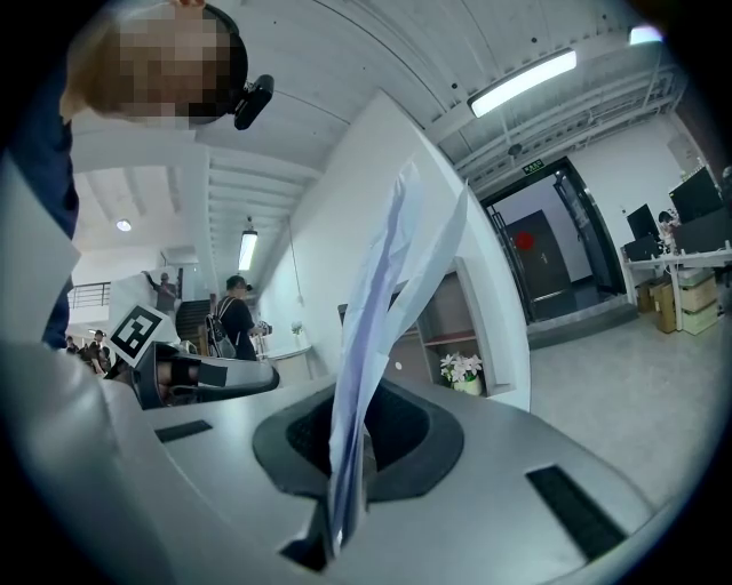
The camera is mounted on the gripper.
| distance camera to point (351, 191) | 4.1 ft. |
| depth excess of point (222, 249) over point (493, 159) | 2.1 ft. |
| camera-to-point (295, 202) distance | 6.7 ft. |
| sensor-to-point (503, 231) distance | 8.6 ft. |
| camera-to-point (439, 291) distance | 2.7 ft. |
